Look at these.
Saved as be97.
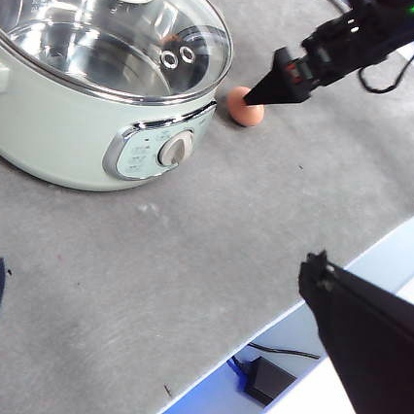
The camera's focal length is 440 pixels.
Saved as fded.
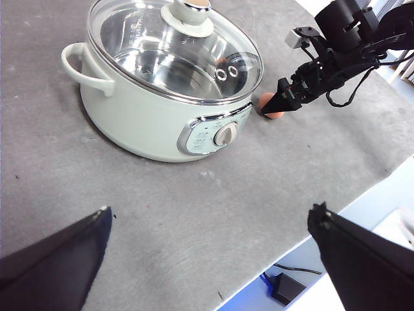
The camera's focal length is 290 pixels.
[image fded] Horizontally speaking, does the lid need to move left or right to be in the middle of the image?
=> right
